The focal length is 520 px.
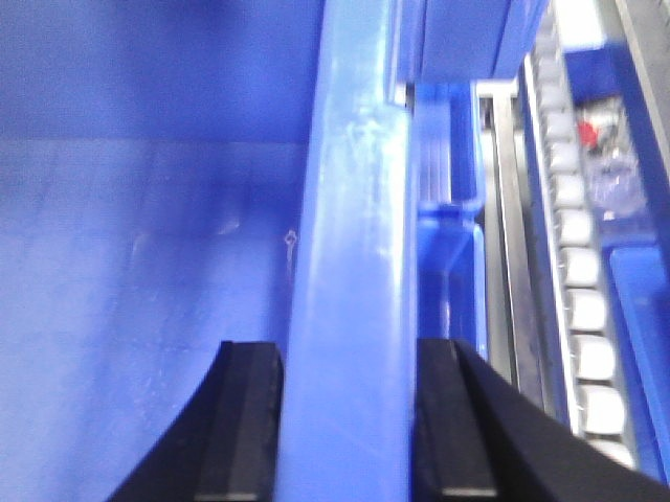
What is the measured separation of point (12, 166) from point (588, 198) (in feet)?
1.47

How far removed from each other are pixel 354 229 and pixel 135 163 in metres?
0.24

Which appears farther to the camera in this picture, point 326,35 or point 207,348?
point 207,348

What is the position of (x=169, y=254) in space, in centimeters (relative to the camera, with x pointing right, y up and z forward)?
(-9.2, -1.2, 28.8)

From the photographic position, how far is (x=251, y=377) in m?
0.10

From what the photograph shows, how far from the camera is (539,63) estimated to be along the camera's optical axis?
56.5 cm

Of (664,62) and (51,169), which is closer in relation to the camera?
(51,169)

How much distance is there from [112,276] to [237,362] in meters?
0.21

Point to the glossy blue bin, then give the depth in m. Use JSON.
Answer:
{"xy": [148, 272], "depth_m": 0.284}

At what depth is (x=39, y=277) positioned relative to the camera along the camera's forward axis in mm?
285

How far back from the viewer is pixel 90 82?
0.879 feet

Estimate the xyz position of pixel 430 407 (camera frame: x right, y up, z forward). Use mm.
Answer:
(17, -31, 92)

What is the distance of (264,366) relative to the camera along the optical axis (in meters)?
0.10

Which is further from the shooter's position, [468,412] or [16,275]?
[16,275]

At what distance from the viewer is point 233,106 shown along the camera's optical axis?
281 millimetres

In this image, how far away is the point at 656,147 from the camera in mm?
402

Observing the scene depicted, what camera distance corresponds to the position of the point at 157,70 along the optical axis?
0.840 feet
